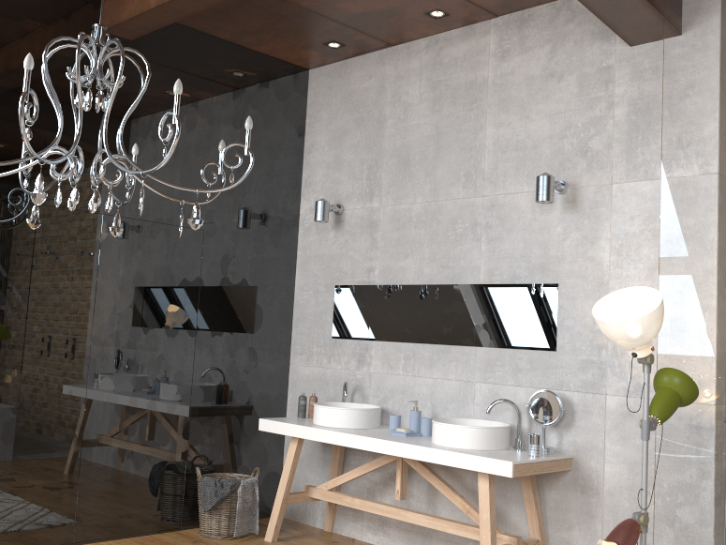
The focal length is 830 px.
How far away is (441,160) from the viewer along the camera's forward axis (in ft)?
17.5

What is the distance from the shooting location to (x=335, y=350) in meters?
5.88

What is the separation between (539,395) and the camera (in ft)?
14.9

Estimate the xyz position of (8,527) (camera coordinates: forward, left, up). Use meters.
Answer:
(4.77, 2.00, -1.44)

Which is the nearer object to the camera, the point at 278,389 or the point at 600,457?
the point at 600,457

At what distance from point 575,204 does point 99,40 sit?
2620 mm

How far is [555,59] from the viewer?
4799 millimetres

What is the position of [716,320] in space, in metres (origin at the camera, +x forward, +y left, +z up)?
(3.37, -1.44, -0.20)

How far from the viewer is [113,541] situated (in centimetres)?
518

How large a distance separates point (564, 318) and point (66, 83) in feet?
10.7

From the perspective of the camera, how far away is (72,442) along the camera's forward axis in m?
5.04

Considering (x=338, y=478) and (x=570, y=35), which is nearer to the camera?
(x=570, y=35)

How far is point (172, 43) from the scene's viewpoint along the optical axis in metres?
5.55

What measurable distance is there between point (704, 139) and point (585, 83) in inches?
50.4

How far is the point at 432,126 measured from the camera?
17.8 ft

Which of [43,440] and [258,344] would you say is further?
[258,344]

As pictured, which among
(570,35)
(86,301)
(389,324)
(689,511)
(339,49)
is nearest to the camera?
(689,511)

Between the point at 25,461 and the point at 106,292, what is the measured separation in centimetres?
108

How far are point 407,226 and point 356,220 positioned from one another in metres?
0.50

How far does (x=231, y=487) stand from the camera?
17.5ft

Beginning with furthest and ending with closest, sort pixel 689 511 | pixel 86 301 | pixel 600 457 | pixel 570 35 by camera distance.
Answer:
1. pixel 86 301
2. pixel 570 35
3. pixel 600 457
4. pixel 689 511

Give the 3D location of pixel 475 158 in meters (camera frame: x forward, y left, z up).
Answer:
(5.15, -0.70, 0.71)

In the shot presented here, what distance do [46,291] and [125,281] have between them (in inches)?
20.0
